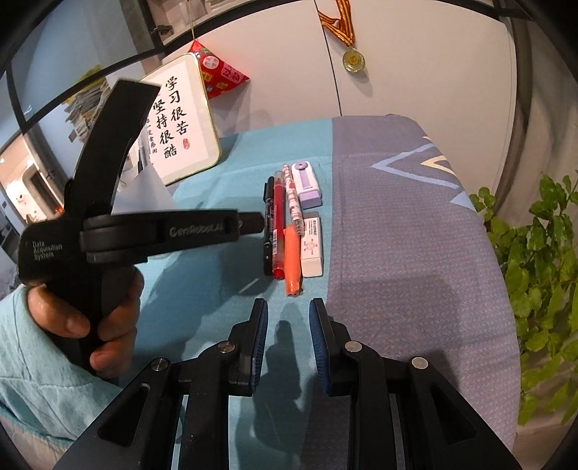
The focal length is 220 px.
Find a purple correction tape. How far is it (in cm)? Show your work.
Position in the image: (306, 183)
Edge pixels: (296, 187), (317, 181)
Size in the image = sqrt((317 - 296)^2 + (187 - 181)^2) = 22 px
Physical size ≈ 2.3 cm
Distance = focal length * physical size / size in the image = 220 * 2.3 / 22 = 23.0 cm
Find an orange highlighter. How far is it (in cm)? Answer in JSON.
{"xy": [293, 260], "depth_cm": 16.8}
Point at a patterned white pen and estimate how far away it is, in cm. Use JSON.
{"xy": [292, 199], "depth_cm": 20.8}
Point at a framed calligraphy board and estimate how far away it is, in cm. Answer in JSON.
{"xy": [181, 119], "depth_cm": 31.0}
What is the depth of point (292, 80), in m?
0.47
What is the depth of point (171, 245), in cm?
8.4
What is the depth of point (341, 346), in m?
0.08
